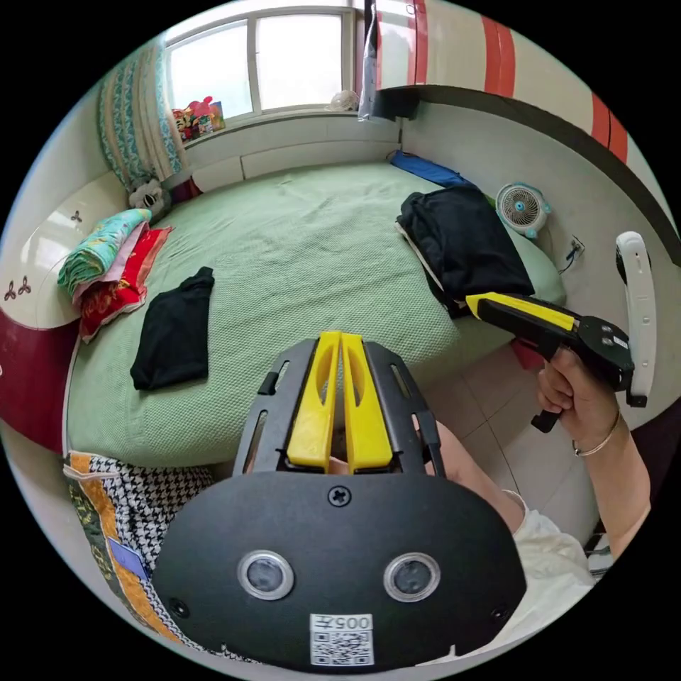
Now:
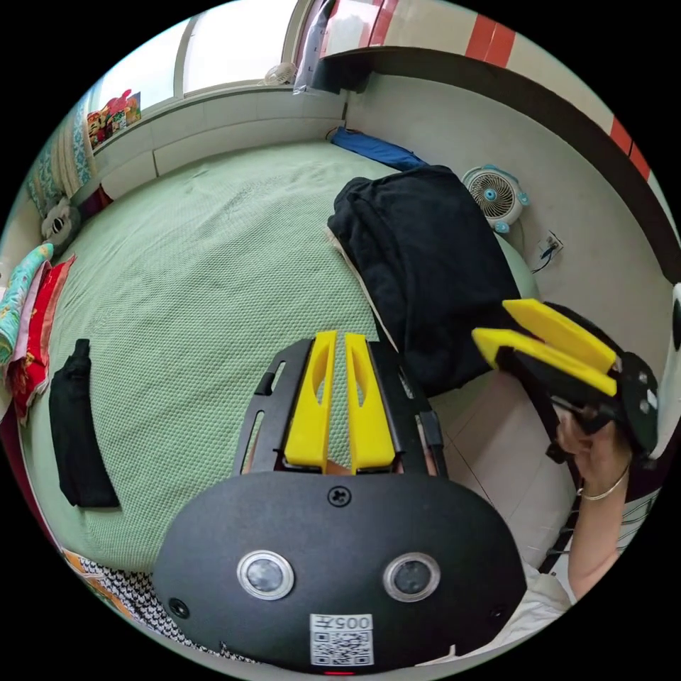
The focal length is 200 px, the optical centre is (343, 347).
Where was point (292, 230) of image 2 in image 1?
[371, 224]
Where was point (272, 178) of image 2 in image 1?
[349, 190]
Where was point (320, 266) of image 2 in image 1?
[391, 245]
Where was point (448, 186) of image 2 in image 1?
[473, 196]
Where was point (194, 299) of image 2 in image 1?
[309, 254]
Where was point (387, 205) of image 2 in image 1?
[433, 207]
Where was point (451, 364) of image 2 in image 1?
[470, 284]
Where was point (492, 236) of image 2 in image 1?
[499, 225]
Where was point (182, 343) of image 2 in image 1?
[302, 274]
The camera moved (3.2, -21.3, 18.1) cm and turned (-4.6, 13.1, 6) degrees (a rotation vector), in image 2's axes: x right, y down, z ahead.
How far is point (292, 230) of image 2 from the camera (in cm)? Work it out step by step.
Match in image 1: (371, 224)
Lens distortion: too large to triangulate
Depth ≈ 43.3 cm
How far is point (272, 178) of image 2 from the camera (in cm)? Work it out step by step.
Match in image 1: (349, 190)
Lens distortion: too large to triangulate
Depth ≈ 58.3 cm
